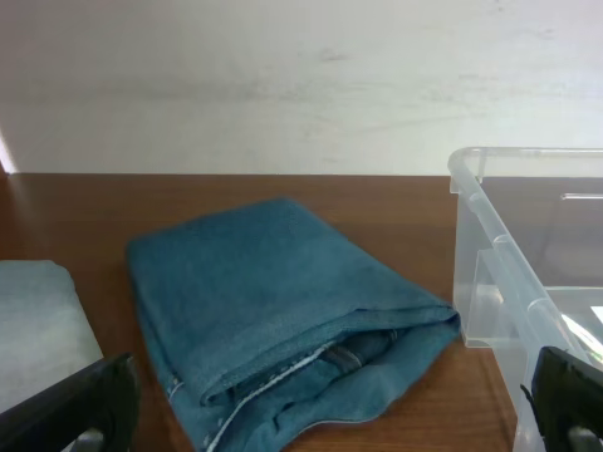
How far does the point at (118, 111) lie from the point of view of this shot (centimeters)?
~62.6 cm
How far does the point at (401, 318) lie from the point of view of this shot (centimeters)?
~29.4 cm
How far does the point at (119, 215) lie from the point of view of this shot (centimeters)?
~55.6 cm
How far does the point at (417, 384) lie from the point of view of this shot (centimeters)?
~29.1 cm
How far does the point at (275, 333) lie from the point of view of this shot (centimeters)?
~26.9 cm
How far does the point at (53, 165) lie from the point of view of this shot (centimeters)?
~68.3 cm
